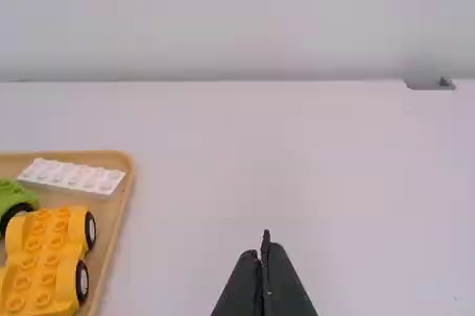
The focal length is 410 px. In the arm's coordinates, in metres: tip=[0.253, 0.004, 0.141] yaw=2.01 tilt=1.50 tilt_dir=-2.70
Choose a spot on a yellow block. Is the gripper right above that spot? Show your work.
Yellow block: pixel (29, 291)
Where the gripper would land: below the image
Gap right in the image ≈ -0.154 m
Gap up in the image ≈ 0.109 m
Image right, in the arm's axes = (cos(yaw), sin(yaw)) = (cos(2.01), sin(2.01)) = (-0.425, 0.905)
Image up, in the arm's axes = (-sin(yaw), cos(yaw)) = (-0.905, -0.425)
Move = gap right × image right + gap up × image up = -0.154 × (-0.425, 0.905) + 0.109 × (-0.905, -0.425) = (-0.033, -0.186) m
Target = tip + move = (0.253, 0.004) + (-0.033, -0.186) = (0.220, -0.182) m
Length of the move = √((-0.033)² + (-0.186)²) = 0.189 m
Lined up (within 0.02 m)? 0.189 ≥ 0.02, so no
